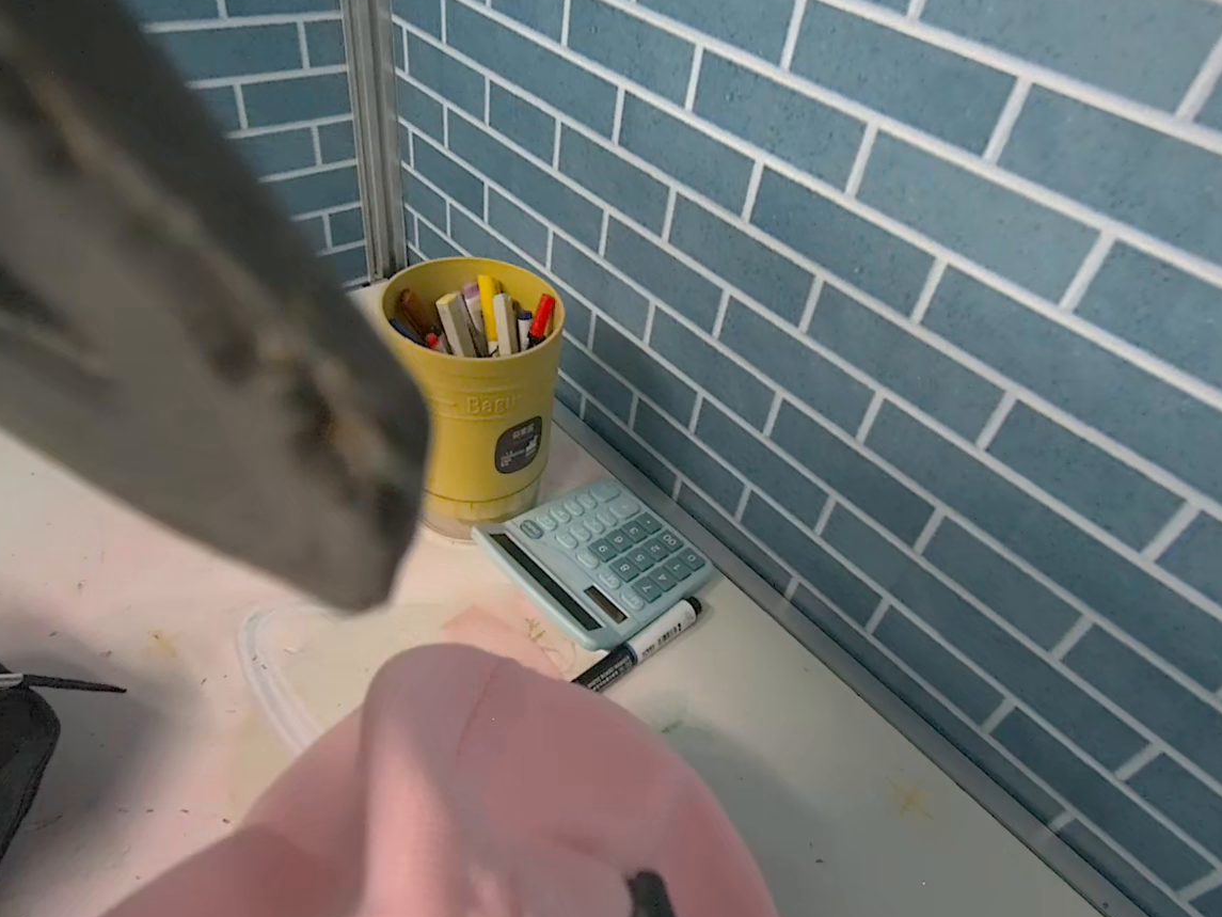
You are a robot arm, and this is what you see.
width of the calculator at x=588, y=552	11.7 centimetres
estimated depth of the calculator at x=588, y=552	51.8 centimetres
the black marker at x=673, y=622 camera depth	49.8 centimetres
